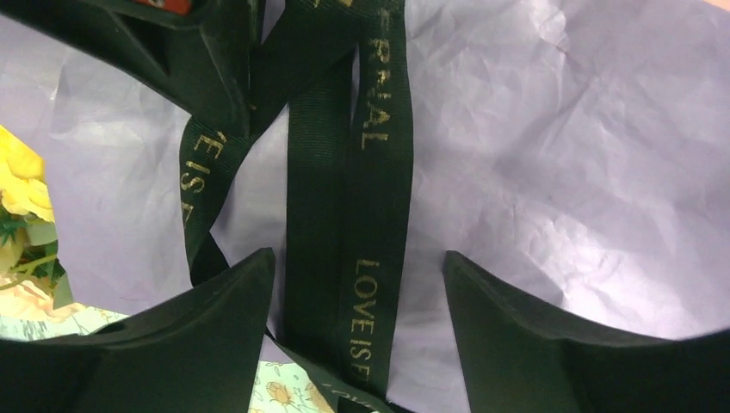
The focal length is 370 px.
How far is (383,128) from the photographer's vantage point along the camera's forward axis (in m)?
0.125

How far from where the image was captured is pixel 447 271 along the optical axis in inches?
5.62

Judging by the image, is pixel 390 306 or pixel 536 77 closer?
pixel 536 77

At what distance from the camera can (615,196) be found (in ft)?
0.399

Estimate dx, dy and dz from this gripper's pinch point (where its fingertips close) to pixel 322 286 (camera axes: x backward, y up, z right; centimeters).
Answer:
(-0.2, -1.2, -1.6)

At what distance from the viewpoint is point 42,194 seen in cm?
16.4

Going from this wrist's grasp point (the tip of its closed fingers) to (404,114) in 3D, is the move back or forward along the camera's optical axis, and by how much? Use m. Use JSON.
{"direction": "back", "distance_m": 0.026}

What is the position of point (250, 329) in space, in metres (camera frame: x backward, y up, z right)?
(-0.117, -0.038, -0.037)

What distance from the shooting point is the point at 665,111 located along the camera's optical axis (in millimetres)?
110

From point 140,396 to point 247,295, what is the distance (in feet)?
0.175

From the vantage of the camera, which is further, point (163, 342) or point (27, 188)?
point (27, 188)

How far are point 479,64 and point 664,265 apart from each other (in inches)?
3.67

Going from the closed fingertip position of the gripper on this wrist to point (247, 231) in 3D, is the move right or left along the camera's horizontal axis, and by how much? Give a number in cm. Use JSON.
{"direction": "left", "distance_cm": 4.8}

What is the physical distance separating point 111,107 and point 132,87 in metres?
0.011

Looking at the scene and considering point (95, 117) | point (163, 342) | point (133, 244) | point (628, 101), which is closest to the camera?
point (163, 342)

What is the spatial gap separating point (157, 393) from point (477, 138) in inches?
4.32

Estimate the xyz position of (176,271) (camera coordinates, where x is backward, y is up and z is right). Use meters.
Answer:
(-0.163, -0.027, -0.084)

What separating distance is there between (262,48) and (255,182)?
0.050m

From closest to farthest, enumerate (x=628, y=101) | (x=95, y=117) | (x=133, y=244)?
(x=628, y=101) < (x=95, y=117) < (x=133, y=244)

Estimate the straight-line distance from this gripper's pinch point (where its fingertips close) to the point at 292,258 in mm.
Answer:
28

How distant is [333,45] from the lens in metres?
0.120

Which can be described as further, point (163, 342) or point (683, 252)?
point (683, 252)

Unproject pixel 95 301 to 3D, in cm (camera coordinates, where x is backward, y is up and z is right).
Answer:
(-19.7, -4.9, -14.6)

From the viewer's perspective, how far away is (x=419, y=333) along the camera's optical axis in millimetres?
154

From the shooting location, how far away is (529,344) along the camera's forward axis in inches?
2.92

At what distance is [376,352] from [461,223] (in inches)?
2.62

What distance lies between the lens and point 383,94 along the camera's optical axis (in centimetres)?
12.2
